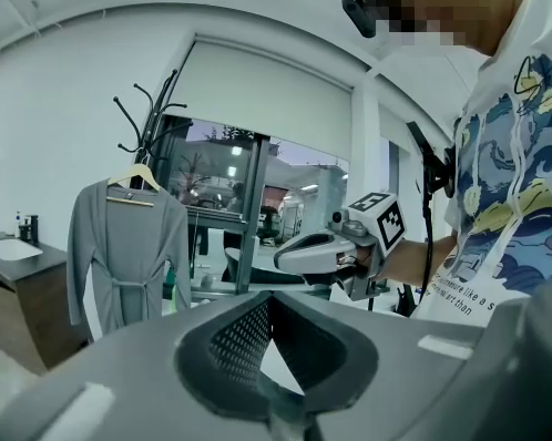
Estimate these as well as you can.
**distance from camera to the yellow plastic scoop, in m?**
Not visible

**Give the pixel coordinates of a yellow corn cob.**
Not in frame

**Camera-to-robe range, in m?**
0.516 meters

